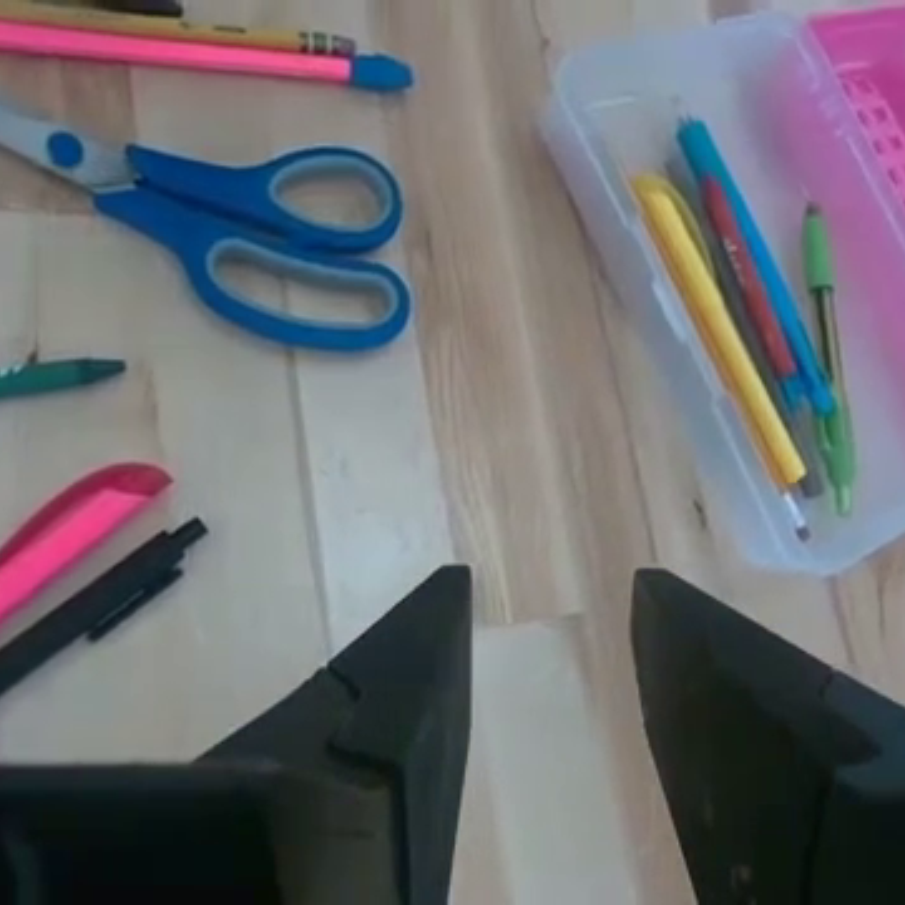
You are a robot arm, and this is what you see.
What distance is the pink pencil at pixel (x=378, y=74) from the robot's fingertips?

0.256m.

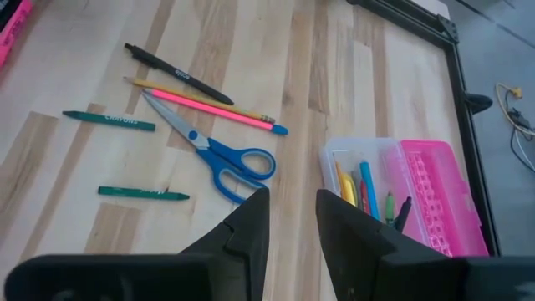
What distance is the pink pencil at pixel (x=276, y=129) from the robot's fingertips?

0.263m.

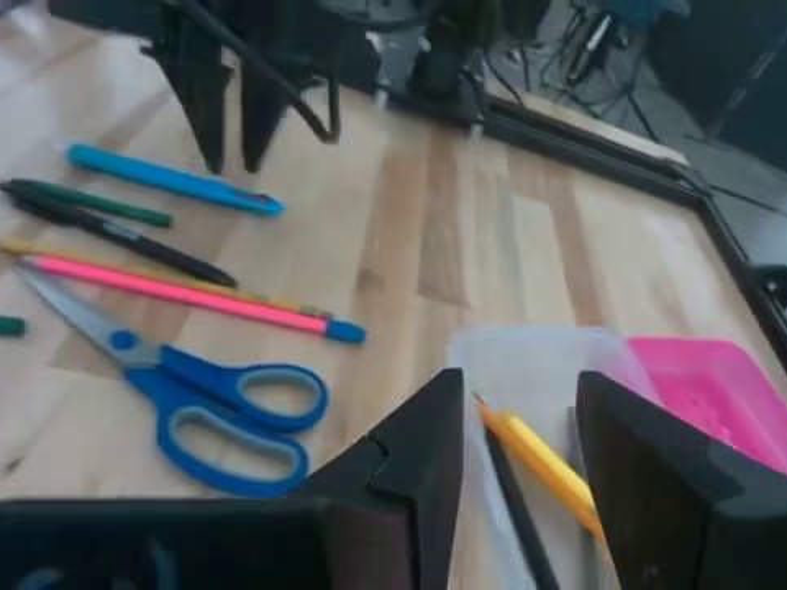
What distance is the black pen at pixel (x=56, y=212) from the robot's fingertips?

0.328m.

